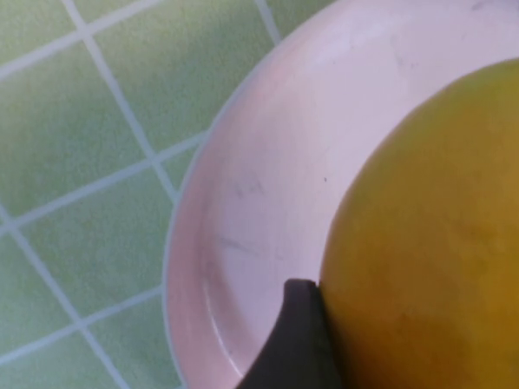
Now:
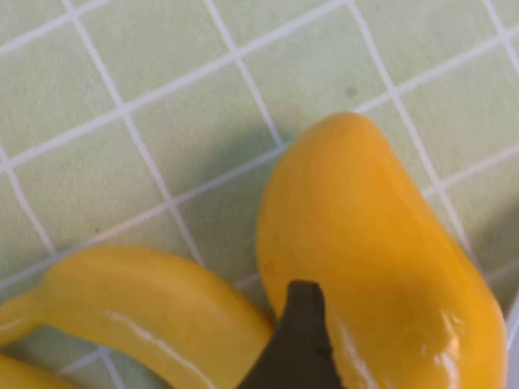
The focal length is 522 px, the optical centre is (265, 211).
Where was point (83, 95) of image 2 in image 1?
out of view
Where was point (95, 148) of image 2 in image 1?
out of view
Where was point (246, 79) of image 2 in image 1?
out of view
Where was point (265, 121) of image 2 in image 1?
out of view
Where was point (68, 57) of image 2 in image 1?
out of view
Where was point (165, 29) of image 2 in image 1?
out of view
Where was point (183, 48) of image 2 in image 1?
out of view
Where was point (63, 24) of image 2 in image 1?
out of view
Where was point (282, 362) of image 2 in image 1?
on the gripper
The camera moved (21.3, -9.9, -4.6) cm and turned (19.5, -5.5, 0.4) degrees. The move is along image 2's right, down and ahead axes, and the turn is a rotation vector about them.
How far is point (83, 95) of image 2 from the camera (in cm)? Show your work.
In image 1: out of view, so can't triangulate
Depth by eye: about 19.6 cm
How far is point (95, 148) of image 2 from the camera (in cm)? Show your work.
In image 1: out of view, so can't triangulate
Depth by eye: about 19.6 cm
